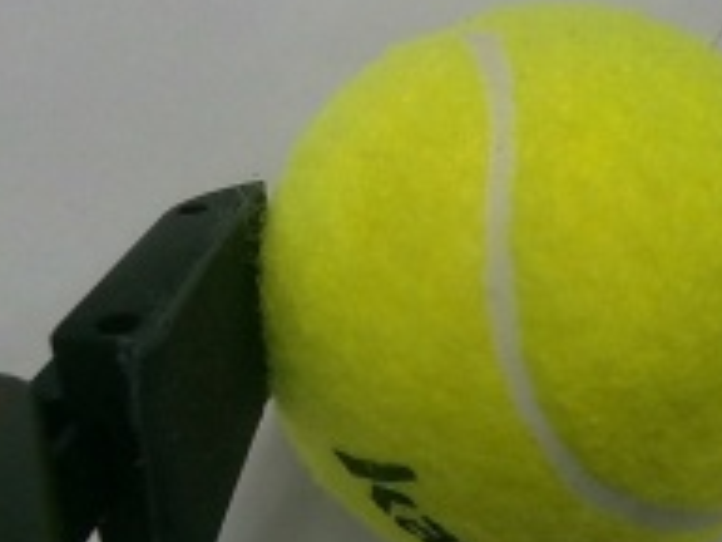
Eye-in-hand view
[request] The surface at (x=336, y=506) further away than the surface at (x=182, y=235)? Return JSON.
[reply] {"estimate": true}
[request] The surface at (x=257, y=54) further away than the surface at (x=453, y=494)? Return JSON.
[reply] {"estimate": true}
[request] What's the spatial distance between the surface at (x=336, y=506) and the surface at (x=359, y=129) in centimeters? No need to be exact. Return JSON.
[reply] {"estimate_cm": 6}
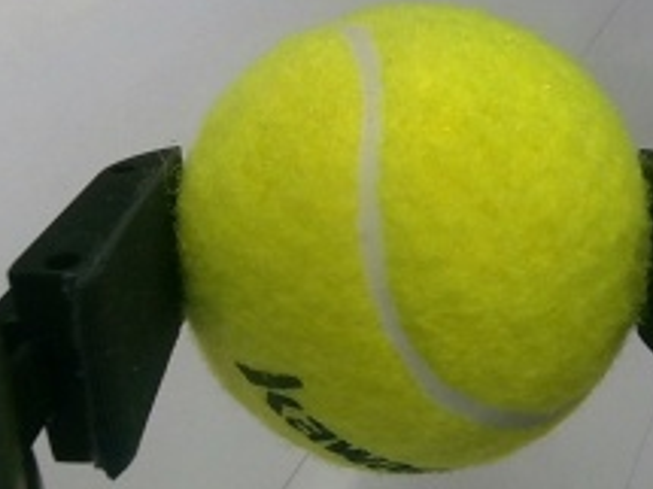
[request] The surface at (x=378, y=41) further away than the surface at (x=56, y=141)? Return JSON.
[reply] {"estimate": false}
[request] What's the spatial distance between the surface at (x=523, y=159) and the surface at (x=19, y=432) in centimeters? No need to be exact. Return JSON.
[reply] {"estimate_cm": 6}
